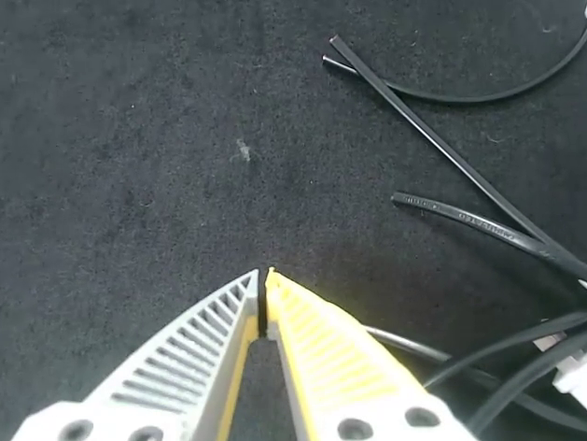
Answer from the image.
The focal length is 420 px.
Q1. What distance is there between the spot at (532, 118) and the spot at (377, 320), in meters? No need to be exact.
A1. 0.10 m

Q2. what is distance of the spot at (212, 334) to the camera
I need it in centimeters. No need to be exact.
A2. 10 cm

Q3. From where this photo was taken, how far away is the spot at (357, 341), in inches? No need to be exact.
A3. 4 in

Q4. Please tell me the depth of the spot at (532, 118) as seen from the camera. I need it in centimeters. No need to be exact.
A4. 17 cm

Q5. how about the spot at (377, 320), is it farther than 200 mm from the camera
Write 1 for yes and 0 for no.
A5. 0

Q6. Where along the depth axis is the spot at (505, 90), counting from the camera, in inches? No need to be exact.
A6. 7 in

